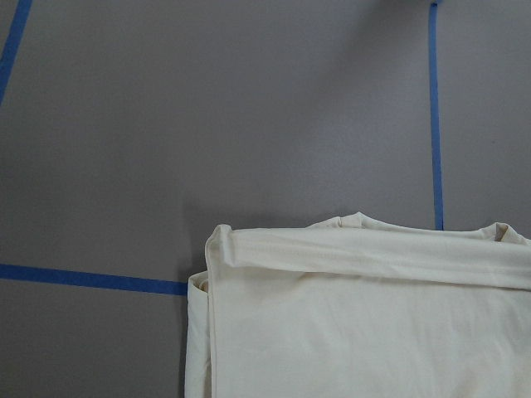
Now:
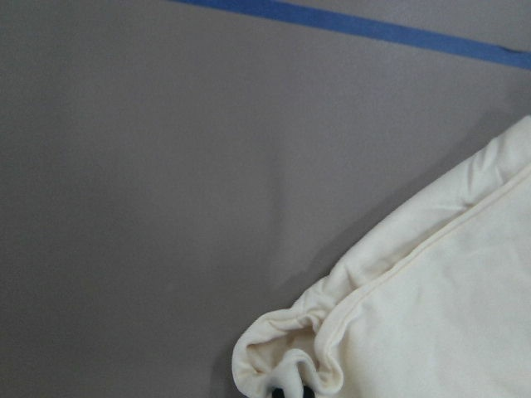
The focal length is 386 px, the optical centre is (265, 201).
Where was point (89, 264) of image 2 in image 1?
out of view
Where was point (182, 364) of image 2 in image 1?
out of view
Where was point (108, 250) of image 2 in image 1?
out of view
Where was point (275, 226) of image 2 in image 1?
out of view
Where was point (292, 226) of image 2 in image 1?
out of view
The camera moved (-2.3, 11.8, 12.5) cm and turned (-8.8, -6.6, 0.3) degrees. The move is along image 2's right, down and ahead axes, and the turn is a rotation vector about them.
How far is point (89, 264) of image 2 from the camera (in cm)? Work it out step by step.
In image 1: out of view, so can't triangulate
Depth ~ 16.6 cm
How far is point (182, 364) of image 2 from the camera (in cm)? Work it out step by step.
In image 1: out of view, so can't triangulate
Depth ~ 16.8 cm
